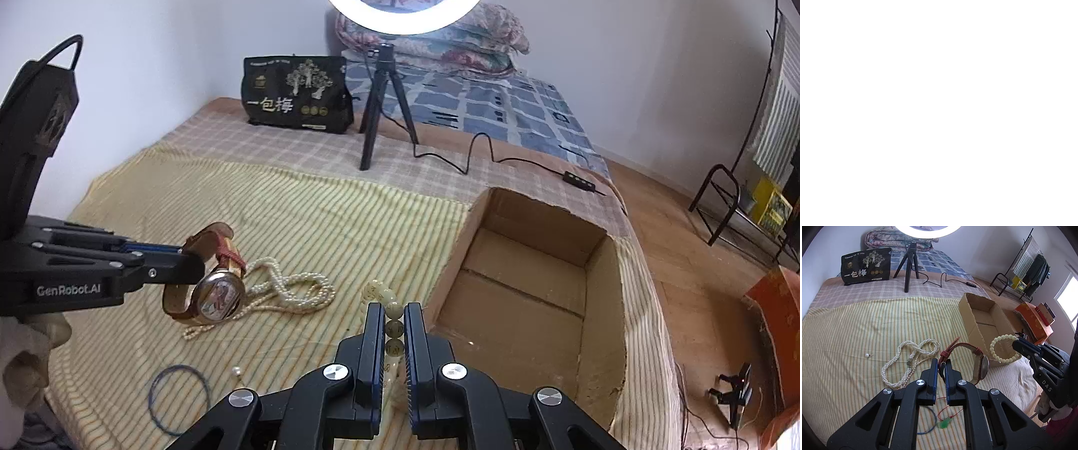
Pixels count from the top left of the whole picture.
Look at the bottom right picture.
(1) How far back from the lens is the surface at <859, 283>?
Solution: ~31.5cm
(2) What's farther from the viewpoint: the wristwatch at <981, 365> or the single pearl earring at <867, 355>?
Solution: the single pearl earring
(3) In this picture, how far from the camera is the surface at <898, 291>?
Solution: ~35.3cm
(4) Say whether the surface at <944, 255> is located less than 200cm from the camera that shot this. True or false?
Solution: true
